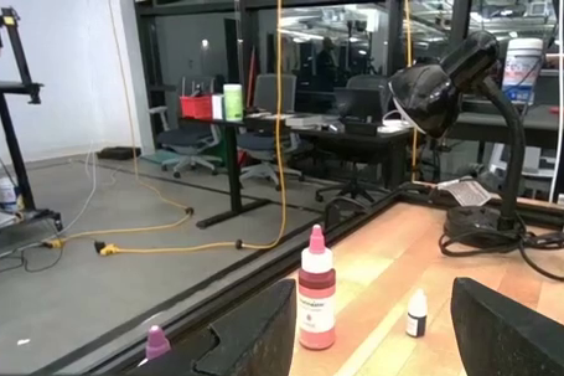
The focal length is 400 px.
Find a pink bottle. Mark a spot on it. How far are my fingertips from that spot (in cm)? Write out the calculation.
Where the fingertips would meet: at (379, 297), depth ≈ 11.0 cm
Pink bottle: at (317, 273), depth ≈ 35.5 cm
Forward = object depth - fingertip depth = 35.5 - 11.0 = 24.5 cm
Right of the fingertips ≈ -3.1 cm
Down from the fingertips ≈ 2.2 cm
Straight-line distance = √(forward² + right² + down²) = √(24.5² + (-3.1)² + 2.2²) = 24.8 cm
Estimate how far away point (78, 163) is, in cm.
456.1
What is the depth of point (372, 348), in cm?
38.8
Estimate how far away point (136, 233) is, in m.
2.763
